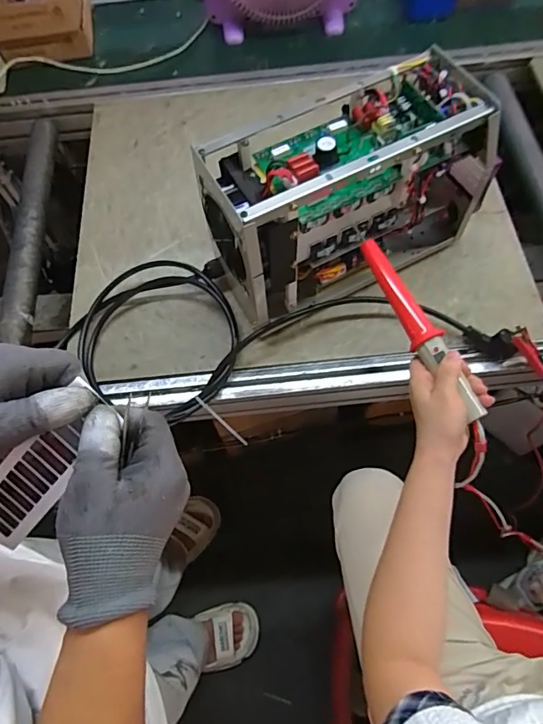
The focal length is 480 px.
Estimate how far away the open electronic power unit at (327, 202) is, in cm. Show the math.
Endpoints: (209, 233), (499, 109)
Actual size ≈ 42.4 cm
Apparent size = √((499 - 209)² + (233 - 109)²) = 315 px
Depth = focal length × actual size / apparent size = 480 × 42.4 / 315 = 64.6 cm
